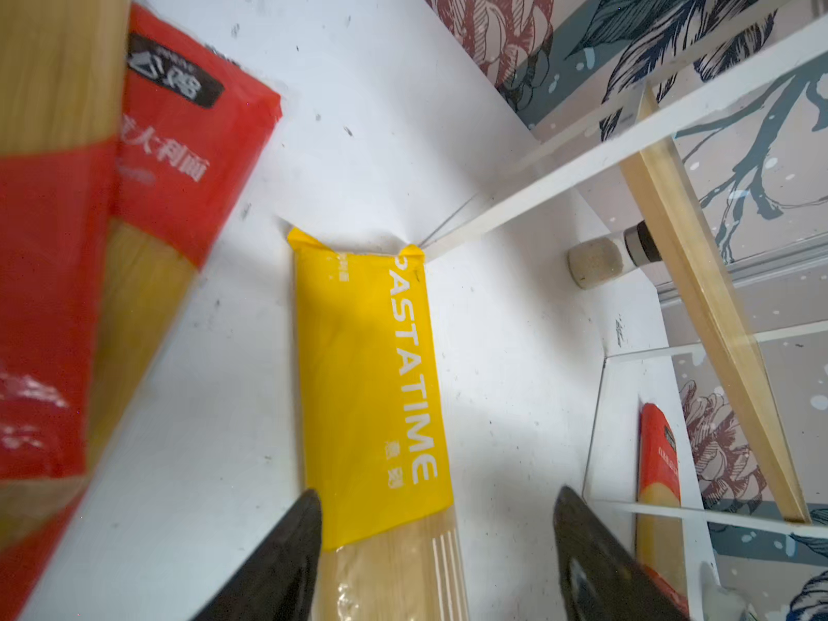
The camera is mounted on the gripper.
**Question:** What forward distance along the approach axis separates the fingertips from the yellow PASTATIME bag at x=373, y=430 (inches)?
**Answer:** Looks like 3.0in.

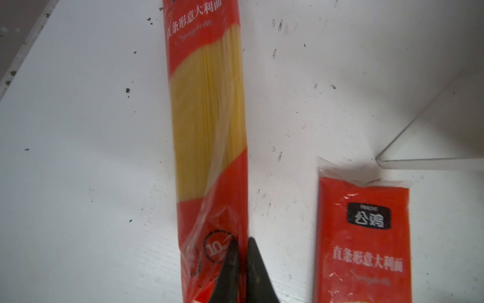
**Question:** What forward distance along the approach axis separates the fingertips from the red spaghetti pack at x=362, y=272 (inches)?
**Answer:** Looks like 1.7in.

